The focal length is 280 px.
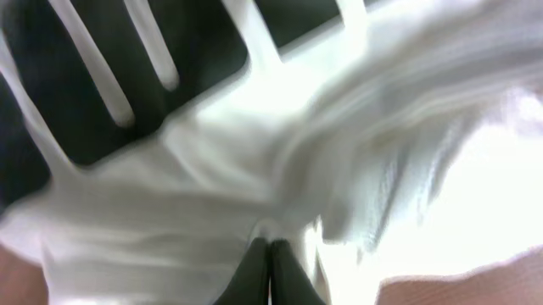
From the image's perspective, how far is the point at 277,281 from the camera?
65mm

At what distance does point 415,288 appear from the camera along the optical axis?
0.186 m

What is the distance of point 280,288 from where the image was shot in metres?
0.061
